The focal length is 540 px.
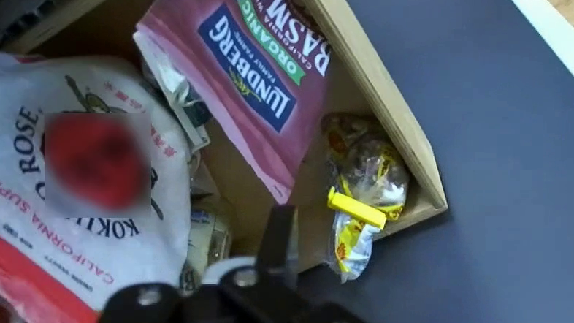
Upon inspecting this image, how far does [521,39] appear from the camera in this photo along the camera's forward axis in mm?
679

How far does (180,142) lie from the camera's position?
44.8 centimetres

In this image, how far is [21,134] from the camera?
344 millimetres

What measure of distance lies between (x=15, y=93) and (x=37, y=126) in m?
0.024

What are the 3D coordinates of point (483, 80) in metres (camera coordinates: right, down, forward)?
(0.248, -0.103, 0.658)

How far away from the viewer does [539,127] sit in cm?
54.1

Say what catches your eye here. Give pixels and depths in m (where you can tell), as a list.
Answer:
- packet (4, 134): 0.334 m
- yellow-clipped clear bag (369, 175)

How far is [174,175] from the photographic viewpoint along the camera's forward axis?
0.439 m

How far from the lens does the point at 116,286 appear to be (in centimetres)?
33.4

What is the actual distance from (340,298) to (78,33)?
0.336m

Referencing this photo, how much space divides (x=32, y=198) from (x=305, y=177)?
12.29 inches

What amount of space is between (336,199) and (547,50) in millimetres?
351

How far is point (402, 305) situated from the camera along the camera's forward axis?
482mm

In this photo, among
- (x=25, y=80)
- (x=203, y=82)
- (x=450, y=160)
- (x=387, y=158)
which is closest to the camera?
(x=203, y=82)

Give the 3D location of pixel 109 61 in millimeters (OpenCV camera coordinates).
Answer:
(-140, -80, 445)

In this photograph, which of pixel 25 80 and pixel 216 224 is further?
pixel 216 224

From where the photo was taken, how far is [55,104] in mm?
376

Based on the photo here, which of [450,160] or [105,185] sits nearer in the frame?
[105,185]
